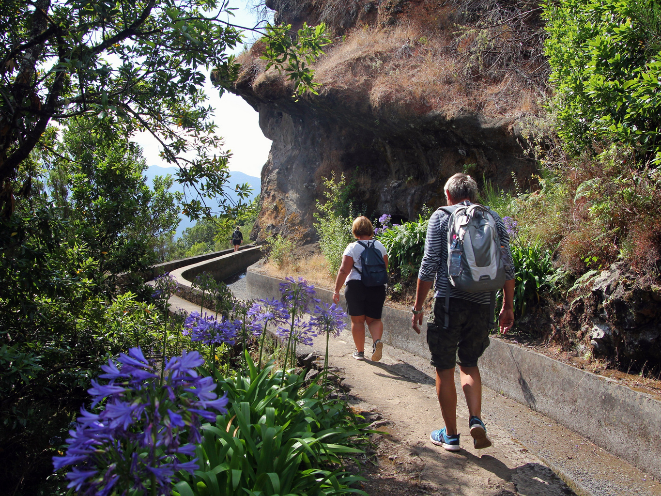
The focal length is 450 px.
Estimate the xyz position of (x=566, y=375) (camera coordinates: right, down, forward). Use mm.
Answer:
(2179, 1178, 4177)

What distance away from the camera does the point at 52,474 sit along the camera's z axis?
114 inches

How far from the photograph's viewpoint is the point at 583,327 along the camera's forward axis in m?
4.55

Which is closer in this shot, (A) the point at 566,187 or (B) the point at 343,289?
(A) the point at 566,187

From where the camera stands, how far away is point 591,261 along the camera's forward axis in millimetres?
4749

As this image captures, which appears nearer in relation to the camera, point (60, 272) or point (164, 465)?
point (164, 465)

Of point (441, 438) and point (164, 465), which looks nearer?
point (164, 465)

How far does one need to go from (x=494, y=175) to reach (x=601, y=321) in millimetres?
5771

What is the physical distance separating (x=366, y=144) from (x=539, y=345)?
33.8ft

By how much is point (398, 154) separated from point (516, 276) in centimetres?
791

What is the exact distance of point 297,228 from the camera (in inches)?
642

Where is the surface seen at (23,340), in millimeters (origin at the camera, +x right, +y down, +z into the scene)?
(-2485, 746, 3706)

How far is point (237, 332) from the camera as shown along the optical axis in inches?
142

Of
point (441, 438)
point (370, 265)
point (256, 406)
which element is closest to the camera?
point (256, 406)

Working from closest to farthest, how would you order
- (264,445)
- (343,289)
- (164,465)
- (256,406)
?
(164,465) → (264,445) → (256,406) → (343,289)

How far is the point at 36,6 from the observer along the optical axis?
343cm

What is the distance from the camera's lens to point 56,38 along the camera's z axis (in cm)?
359

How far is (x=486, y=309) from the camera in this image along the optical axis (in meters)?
3.38

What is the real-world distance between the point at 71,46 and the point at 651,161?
5127 mm

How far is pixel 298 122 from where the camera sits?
17.1 meters

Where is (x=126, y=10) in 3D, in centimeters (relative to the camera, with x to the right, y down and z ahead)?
(-159, -186, 356)

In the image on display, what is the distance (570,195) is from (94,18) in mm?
5522

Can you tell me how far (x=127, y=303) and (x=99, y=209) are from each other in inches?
152
